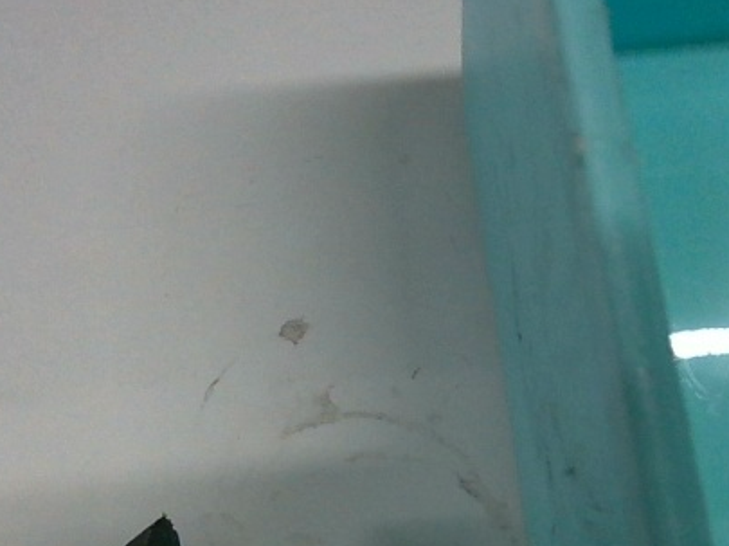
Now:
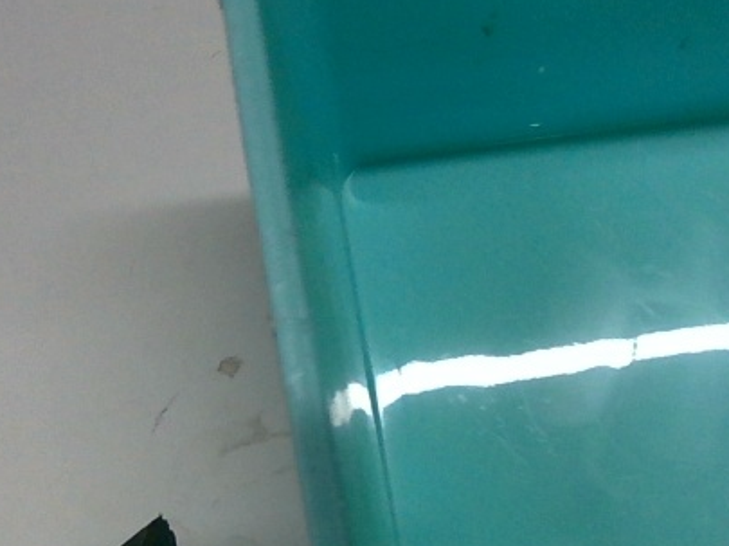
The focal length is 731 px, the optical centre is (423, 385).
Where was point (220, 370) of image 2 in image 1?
[282, 335]
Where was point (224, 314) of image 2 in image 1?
[287, 268]
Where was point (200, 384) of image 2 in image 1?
[259, 351]
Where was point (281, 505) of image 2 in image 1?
[353, 500]
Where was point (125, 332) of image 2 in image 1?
[170, 286]
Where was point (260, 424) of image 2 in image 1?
[329, 401]
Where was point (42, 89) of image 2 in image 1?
out of view
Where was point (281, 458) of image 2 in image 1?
[354, 444]
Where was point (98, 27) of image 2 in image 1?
out of view
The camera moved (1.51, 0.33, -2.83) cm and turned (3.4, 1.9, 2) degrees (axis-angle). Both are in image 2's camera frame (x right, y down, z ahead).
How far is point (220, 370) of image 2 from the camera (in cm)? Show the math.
In image 1: (282, 335)
Lens distortion: small
Corrected for the turn = (282, 335) rotated by (-3.4, -1.9, -2) degrees = (256, 384)
Shift in x = 256 - 220 = 36 px
Pixels from centre = 256 - 423 = -167 px
Depth = (focal length * move right - pixels from centre * move ahead) / shift = (731 * 1.51 - (-167) * (-2.83)) / 36 = (1103.81 - 472.61) / 36 = 631.2 / 36 = 17.5 cm
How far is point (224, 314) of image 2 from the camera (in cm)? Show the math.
In image 1: (287, 268)
Lens distortion: small
Corrected for the turn = (287, 268) rotated by (-3.4, -1.9, -2) degrees = (260, 317)
Shift in x = 260 - 224 = 36 px
Pixels from centre = 260 - 423 = -163 px
Depth = (focal length * move right - pixels from centre * move ahead) / shift = (731 * 1.51 - (-163) * (-2.83)) / 36 = (1103.81 - 461.29) / 36 = 642.52 / 36 = 17.8 cm
